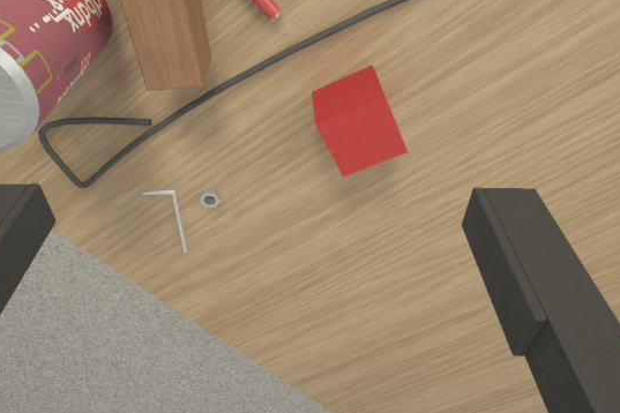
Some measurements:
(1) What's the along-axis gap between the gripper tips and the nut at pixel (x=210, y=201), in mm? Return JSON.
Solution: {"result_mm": 210}
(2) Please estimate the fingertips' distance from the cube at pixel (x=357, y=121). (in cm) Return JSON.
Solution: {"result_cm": 19.8}
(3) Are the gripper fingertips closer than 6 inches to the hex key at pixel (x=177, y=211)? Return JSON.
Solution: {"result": false}
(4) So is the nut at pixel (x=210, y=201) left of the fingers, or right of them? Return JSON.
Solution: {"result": "left"}
